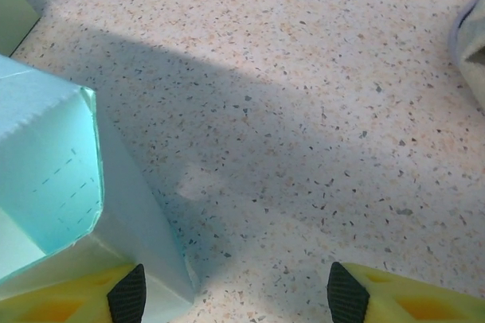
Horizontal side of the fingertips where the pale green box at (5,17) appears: left
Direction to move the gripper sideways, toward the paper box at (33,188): left.
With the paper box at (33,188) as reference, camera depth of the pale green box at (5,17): farther.
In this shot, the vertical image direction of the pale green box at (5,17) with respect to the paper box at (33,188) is up.
